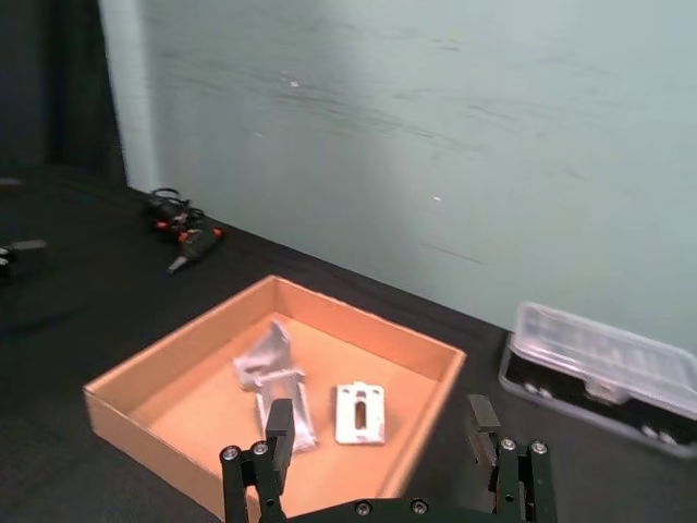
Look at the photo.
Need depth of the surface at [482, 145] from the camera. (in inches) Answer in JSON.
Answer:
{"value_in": 26.7}
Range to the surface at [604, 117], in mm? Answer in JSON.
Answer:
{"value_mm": 585}
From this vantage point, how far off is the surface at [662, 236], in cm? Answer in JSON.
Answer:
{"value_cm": 59.8}
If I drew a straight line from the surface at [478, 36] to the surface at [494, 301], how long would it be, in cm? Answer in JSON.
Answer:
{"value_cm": 42.9}
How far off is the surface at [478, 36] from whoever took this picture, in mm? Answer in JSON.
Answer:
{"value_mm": 629}
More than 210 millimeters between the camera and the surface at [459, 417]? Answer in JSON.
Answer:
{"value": true}
